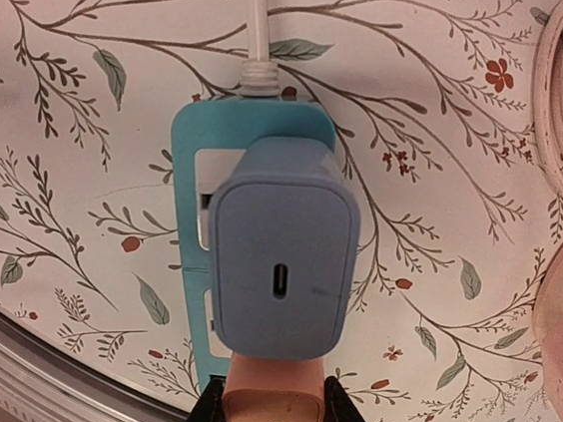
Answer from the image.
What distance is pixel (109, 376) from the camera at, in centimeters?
19.9 centimeters.
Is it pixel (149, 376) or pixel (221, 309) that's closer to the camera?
Pixel (221, 309).
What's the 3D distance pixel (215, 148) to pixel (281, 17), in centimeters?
5.6 centimeters.
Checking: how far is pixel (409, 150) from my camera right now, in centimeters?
12.5 centimeters.
